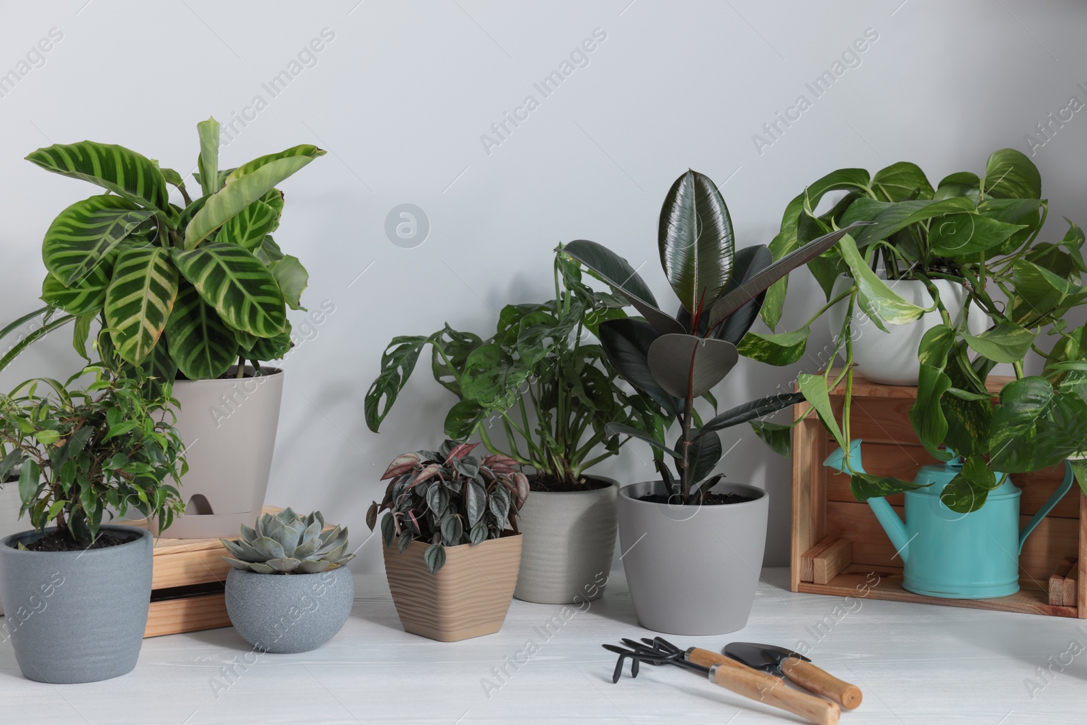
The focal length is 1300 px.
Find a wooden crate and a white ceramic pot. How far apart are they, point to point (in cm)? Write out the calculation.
Wooden crate: at (187, 585), depth ≈ 145.2 cm
White ceramic pot: at (226, 452), depth ≈ 142.8 cm
Offset across the image ≈ 15.7 cm
Depth offset = 145.2 - 142.8 = 2.4 cm
Total distance = √(offset across the image² + depth offset²) = √(15.7² + 2.4²) = 15.9 cm
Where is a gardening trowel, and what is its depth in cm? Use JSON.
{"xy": [795, 670], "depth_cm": 127.6}
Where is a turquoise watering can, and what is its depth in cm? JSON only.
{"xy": [954, 534], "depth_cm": 151.7}
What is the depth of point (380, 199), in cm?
168.6
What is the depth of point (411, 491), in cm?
140.6
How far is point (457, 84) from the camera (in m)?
1.682
